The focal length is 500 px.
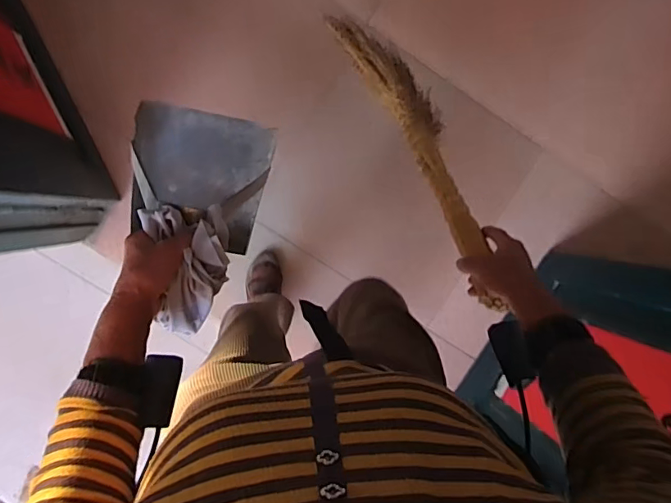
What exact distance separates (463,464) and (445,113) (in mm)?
1249

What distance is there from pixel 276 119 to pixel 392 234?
1.444 ft

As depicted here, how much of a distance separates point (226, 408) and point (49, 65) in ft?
3.948

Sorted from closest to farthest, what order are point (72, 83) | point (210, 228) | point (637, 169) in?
point (210, 228) < point (72, 83) < point (637, 169)

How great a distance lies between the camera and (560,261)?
134.0cm

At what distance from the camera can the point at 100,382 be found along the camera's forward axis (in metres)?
0.456

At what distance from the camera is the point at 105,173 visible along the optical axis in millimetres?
1295

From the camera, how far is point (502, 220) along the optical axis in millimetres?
1477

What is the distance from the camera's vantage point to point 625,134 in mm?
1557

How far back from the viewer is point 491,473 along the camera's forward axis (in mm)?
300

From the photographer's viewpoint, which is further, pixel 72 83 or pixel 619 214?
pixel 619 214

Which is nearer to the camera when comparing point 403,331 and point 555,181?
point 403,331

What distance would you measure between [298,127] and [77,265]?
28.79 inches

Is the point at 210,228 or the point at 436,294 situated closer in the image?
the point at 210,228

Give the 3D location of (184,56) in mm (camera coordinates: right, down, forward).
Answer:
(-401, -517, 1307)

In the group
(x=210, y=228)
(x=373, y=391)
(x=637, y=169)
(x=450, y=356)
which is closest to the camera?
(x=373, y=391)

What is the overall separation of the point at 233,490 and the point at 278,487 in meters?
0.025

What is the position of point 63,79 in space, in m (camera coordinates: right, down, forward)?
(-0.691, -0.438, 1.224)

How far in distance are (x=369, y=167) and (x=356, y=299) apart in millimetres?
556

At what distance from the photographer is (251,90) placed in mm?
1309

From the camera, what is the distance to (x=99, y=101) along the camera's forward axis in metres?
1.255

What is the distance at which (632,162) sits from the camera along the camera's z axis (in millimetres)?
1570

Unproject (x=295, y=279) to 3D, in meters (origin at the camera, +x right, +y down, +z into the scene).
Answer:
(-0.113, 0.078, 1.389)
